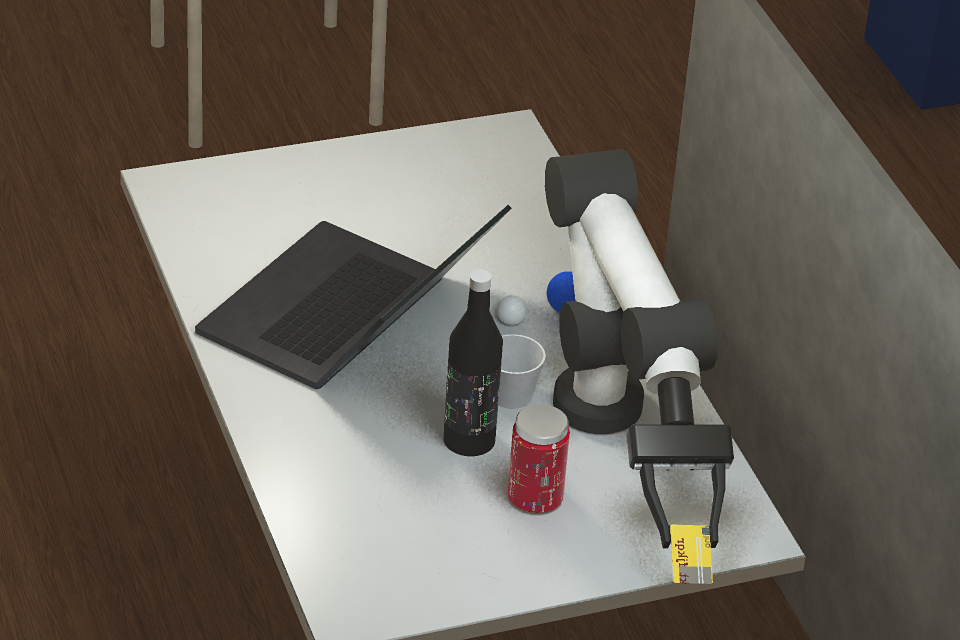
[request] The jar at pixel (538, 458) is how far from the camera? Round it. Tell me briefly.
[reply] The camera is 399 cm from the jar at pixel (538, 458).
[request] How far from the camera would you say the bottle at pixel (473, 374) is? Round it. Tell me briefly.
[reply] About 406 cm from the camera.
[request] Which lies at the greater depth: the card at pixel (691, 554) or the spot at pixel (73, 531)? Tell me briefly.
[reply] the spot at pixel (73, 531)
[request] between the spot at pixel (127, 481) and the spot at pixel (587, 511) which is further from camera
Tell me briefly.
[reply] The spot at pixel (127, 481) is the farther one.
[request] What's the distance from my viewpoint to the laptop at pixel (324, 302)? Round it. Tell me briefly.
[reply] 439 cm, roughly.
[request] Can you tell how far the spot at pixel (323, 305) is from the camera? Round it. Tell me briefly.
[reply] Around 439 cm.
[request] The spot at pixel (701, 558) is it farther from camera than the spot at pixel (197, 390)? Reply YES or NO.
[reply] NO
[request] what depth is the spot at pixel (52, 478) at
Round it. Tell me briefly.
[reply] The camera is 503 cm from the spot at pixel (52, 478).
